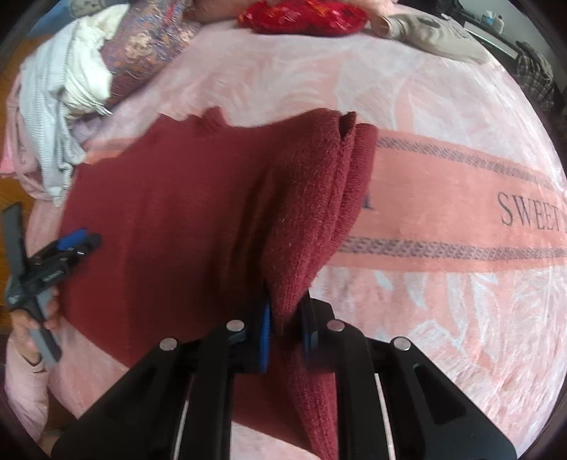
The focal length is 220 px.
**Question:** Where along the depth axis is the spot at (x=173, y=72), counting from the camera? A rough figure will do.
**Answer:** Somewhere near 13 inches.

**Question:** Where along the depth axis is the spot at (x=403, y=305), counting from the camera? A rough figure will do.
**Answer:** Somewhere near 6 inches.

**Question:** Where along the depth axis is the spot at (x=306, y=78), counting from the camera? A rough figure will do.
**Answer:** Somewhere near 9 inches.

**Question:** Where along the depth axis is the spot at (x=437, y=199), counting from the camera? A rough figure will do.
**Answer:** Somewhere near 7 inches.

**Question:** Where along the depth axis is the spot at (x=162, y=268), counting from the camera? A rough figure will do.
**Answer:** Somewhere near 7 inches.

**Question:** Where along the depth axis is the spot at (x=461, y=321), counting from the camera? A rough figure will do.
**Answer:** Somewhere near 5 inches.

